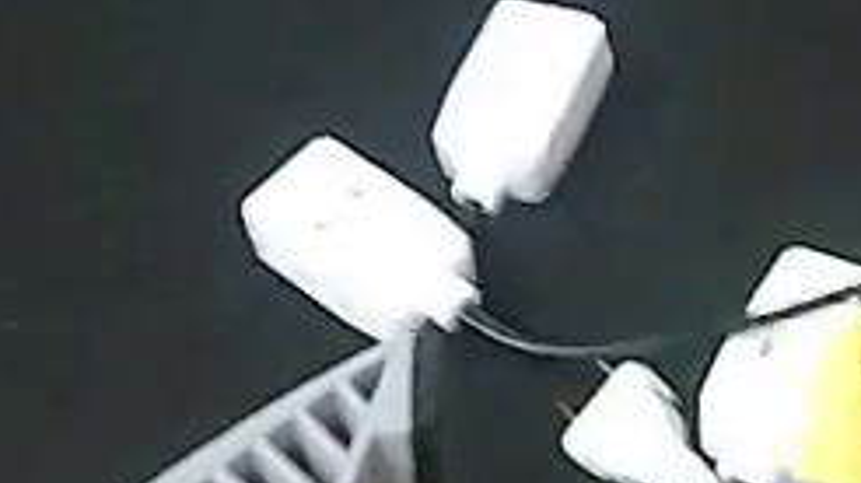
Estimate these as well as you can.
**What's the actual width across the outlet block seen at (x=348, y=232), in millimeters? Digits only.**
34

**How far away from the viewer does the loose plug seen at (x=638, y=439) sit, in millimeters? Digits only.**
320

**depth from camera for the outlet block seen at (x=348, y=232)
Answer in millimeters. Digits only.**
355

